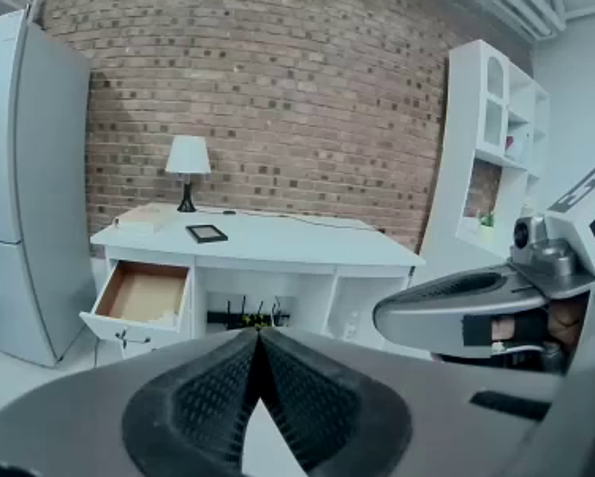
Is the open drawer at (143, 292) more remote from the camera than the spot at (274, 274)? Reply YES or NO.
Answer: NO
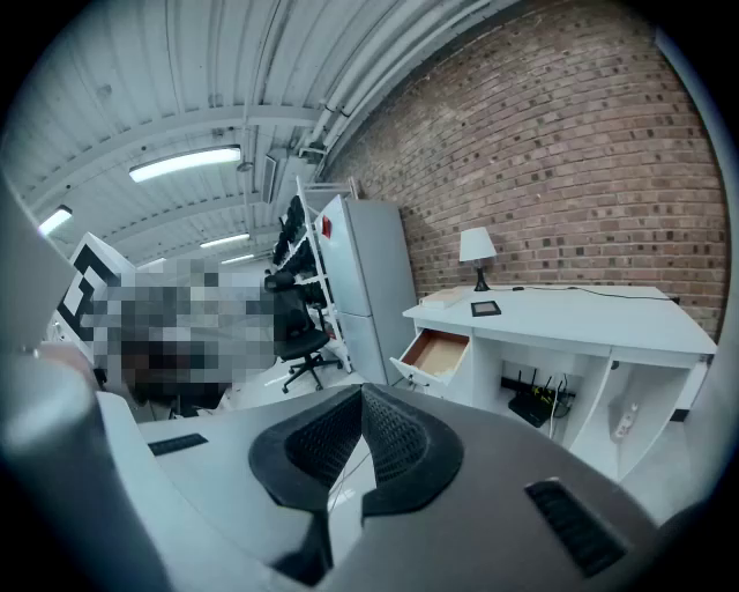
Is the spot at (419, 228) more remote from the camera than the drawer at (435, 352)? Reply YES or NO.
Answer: YES
